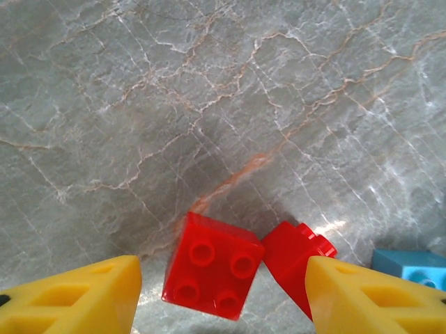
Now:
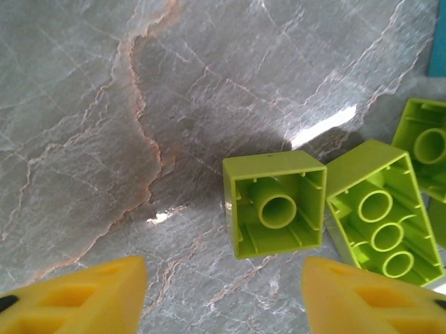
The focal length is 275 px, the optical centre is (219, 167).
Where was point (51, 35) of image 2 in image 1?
[82, 245]
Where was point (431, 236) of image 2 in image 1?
out of view
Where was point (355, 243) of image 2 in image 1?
out of view
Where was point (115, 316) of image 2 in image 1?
on the gripper
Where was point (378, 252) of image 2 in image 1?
out of view
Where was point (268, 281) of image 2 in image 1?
out of view
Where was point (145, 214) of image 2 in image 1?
out of view
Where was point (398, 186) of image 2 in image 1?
out of view
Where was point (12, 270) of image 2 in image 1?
out of view
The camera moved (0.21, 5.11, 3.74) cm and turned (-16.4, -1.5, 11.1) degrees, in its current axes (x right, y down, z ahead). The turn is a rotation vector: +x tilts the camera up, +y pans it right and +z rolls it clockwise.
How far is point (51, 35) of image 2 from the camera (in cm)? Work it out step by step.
Match in image 1: (82, 245)
Lens distortion: small
Corrected for the turn = (82, 245) rotated by (16.4, 1.5, -11.1) degrees = (106, 187)
Shift in y = 187 − 35 = 152 px
Pixels from centre = 187 − 167 = 20 px
Depth = (focal length × move down − pixels from centre × move ahead) ÷ shift = (275 × 5.11 − 20 × 3.74) ÷ 152 = (1405.25 − 74.8) ÷ 152 = 1330.45 ÷ 152 = 8.8 cm
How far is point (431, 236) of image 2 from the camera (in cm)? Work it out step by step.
Match in image 1: out of view, so can't triangulate
Estimated depth ≈ 10.3 cm
